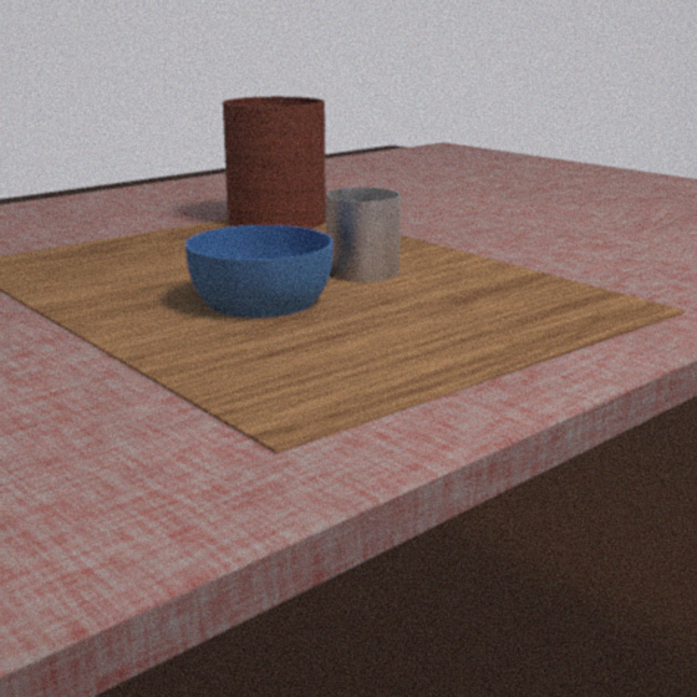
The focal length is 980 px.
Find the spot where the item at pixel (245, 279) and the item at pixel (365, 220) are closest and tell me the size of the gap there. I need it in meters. 0.025 meters
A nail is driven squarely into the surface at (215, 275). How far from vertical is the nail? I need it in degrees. 85 degrees
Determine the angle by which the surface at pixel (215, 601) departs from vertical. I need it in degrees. 0 degrees
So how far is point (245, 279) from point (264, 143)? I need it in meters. 0.260 meters
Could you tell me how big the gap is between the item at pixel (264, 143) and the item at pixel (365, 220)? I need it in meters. 0.122 meters
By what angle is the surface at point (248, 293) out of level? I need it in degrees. 75 degrees
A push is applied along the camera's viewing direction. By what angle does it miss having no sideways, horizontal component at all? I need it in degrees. 70 degrees
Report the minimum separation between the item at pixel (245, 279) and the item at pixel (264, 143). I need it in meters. 0.157 meters
